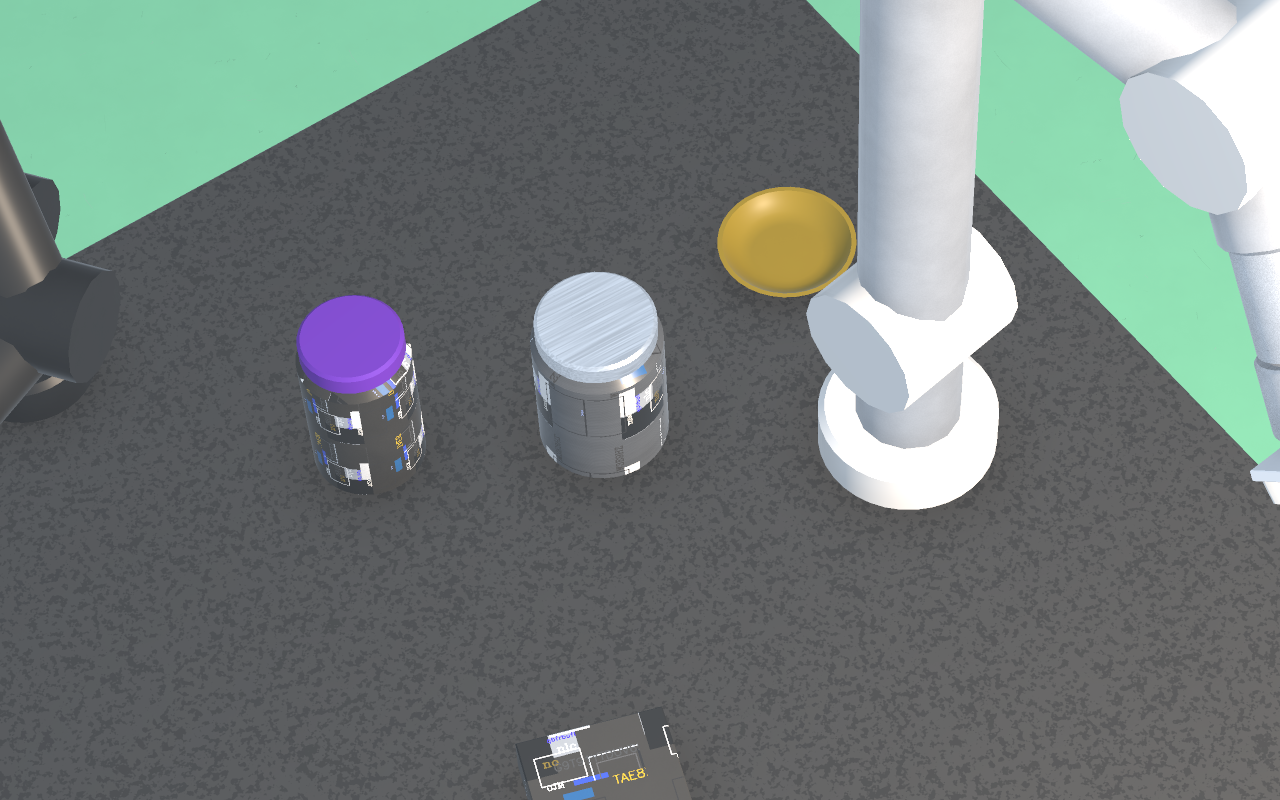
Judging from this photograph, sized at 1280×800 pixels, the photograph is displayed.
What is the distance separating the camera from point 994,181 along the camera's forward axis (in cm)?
307.5

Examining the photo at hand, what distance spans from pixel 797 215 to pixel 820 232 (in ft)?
0.06

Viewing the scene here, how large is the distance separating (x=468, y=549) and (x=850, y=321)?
0.903ft

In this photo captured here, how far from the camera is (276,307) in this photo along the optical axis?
2214mm

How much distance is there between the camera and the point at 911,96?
1835 millimetres

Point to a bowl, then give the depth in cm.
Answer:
(786,241), 222.2 cm

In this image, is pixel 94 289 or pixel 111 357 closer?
pixel 94 289

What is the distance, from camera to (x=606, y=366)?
2041mm

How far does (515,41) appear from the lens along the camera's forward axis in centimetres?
232.9

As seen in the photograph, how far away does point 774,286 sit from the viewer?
7.225 feet

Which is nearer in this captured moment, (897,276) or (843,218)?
(897,276)

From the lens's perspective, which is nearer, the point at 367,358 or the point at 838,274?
the point at 367,358

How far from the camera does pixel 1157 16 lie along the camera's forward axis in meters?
1.70

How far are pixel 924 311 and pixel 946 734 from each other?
240mm

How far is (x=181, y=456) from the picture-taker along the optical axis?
215.3 cm

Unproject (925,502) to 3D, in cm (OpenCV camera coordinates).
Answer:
(16.6, 6.0, 210.1)

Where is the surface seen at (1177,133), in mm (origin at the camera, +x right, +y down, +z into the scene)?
(256, -127, 1716)

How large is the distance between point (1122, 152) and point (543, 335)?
1.15m
